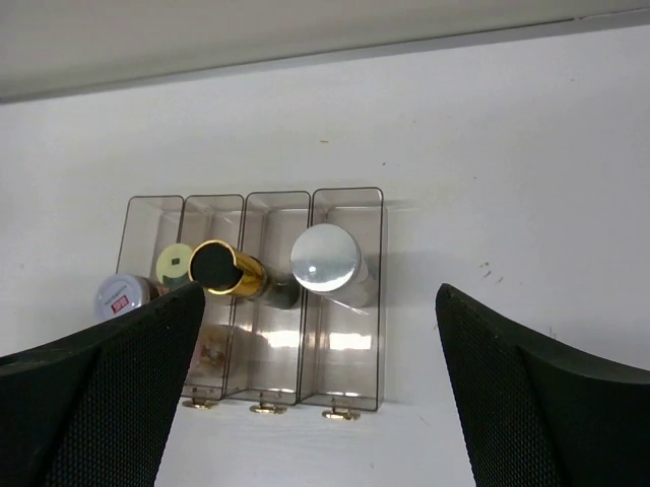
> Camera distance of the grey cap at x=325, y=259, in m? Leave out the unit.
0.323
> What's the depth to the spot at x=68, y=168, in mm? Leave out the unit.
609
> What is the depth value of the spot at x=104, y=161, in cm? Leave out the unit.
59.7
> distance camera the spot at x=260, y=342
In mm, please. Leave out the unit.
477
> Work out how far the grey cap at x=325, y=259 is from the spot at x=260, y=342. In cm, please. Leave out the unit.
20.4
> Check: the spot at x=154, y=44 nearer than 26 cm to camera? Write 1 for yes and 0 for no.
0
